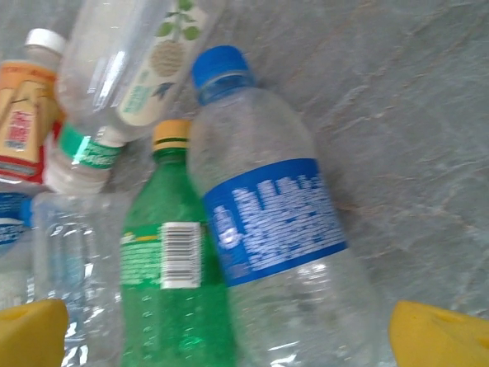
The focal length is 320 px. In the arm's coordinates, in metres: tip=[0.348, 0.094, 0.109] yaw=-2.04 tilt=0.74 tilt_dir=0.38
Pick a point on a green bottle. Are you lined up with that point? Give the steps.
Green bottle: pixel (178, 354)
Where the gripper would land if it went straight down: (277, 290)
Error right in the image ~ -0.047 m
Error up in the image ~ -0.036 m
Image right, in the arm's axes = (cos(yaw), sin(yaw)) = (cos(-2.04), sin(-2.04)) = (-0.452, -0.892)
Image up, in the arm's axes = (-sin(yaw), cos(yaw)) = (0.892, -0.452)
Move = error right * image right + error up * image up = -0.047 * (-0.452, -0.892) + (-0.036) * (0.892, -0.452) = (-0.011, 0.058) m
Goal = tip + move = (0.348, 0.094) + (-0.011, 0.058) = (0.337, 0.152) m
Length of the move = sqrt((-0.011)**2 + 0.058**2) = 0.059 m
Lined up (within 0.02 m)? 0.059 >= 0.02, so no
